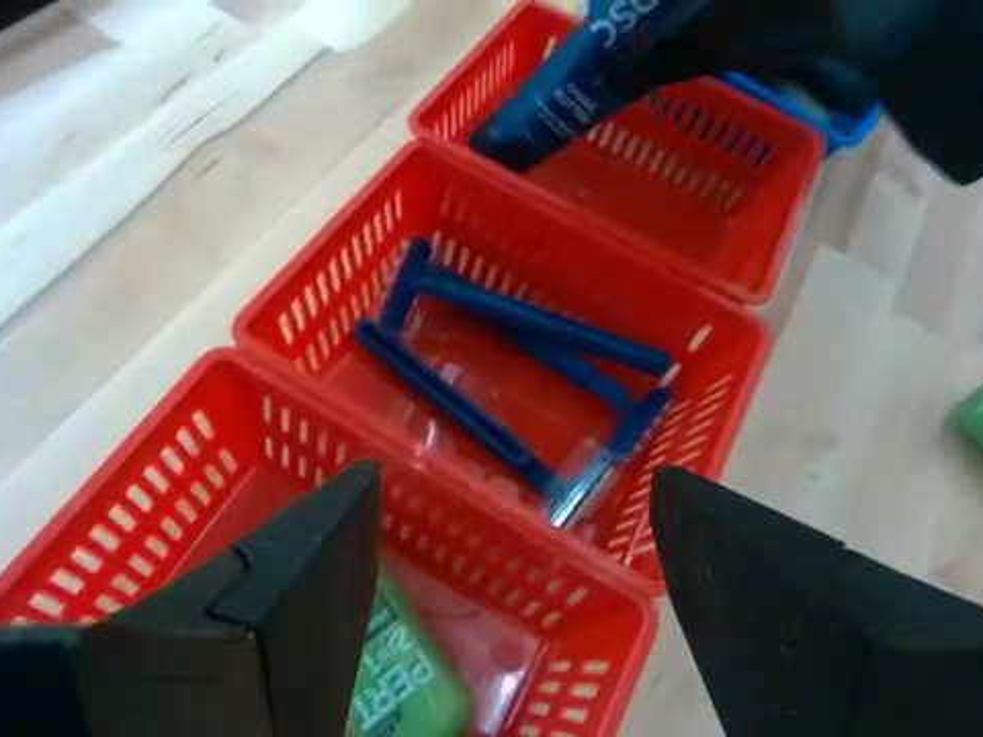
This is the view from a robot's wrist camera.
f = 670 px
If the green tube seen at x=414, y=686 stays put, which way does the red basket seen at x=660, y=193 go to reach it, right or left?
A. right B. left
B
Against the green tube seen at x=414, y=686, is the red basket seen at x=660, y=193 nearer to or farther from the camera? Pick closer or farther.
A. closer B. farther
B
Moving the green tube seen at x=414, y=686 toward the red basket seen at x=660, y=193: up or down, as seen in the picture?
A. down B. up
B
